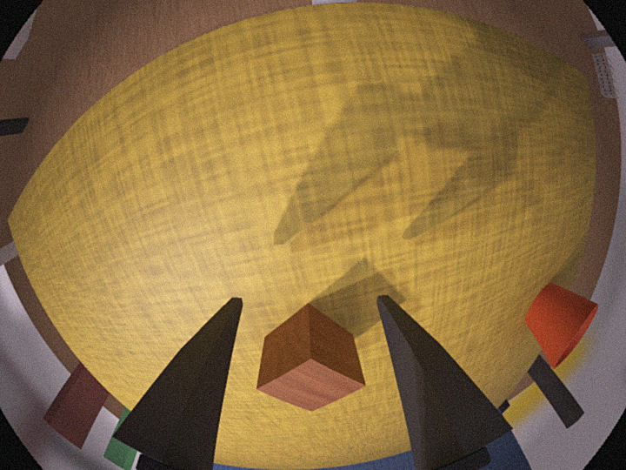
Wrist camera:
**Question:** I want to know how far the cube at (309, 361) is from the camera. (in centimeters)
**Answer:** 9.6 cm

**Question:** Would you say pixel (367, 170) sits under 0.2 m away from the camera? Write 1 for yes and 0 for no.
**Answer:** 1

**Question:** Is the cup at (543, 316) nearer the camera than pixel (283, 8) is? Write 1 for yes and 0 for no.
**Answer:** 1

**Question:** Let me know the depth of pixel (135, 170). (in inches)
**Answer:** 4.0 in

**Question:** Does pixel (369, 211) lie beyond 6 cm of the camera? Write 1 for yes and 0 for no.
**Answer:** 1

